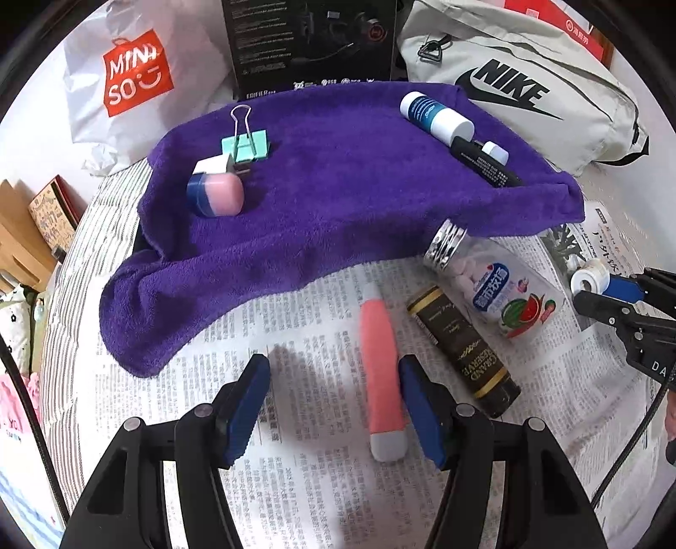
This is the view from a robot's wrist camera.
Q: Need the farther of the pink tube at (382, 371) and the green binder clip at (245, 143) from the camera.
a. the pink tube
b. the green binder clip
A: b
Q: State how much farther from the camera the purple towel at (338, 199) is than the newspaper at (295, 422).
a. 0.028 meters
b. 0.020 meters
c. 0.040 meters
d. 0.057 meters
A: d
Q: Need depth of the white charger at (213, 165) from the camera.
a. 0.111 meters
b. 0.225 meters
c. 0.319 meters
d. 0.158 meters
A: d
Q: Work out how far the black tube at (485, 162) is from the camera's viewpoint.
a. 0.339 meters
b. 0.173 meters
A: b
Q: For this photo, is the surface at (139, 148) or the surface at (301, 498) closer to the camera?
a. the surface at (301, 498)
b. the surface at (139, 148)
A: a
